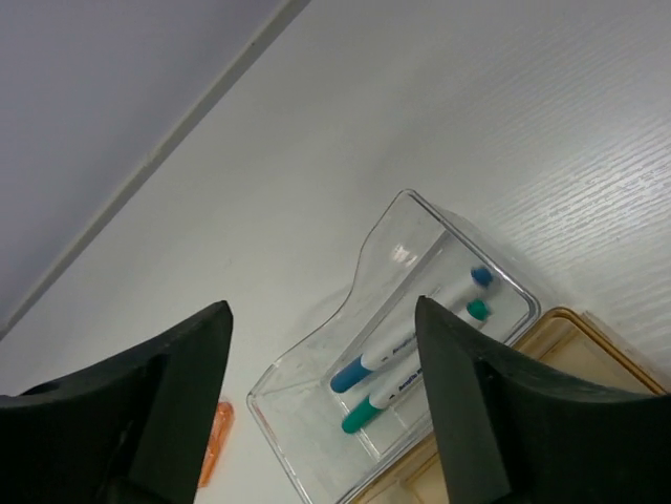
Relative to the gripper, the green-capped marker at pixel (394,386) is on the right.
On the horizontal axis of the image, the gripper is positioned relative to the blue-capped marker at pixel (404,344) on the left.
